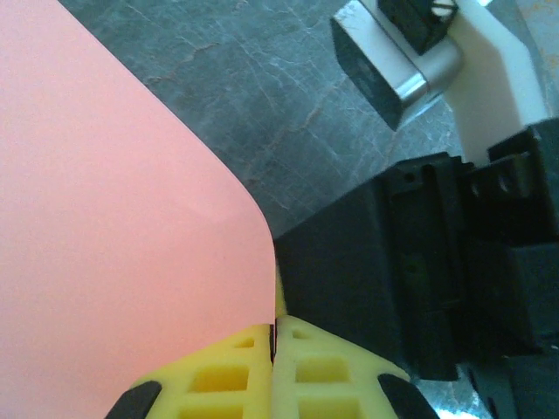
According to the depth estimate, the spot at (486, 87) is 9.7 centimetres from the camera.
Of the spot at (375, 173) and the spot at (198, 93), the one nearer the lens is the spot at (198, 93).
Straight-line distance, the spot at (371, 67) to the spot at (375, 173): 9.1 centimetres.
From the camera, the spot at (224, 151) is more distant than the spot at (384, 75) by 3.8 centimetres.
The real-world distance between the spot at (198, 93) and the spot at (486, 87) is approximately 10.5 centimetres.
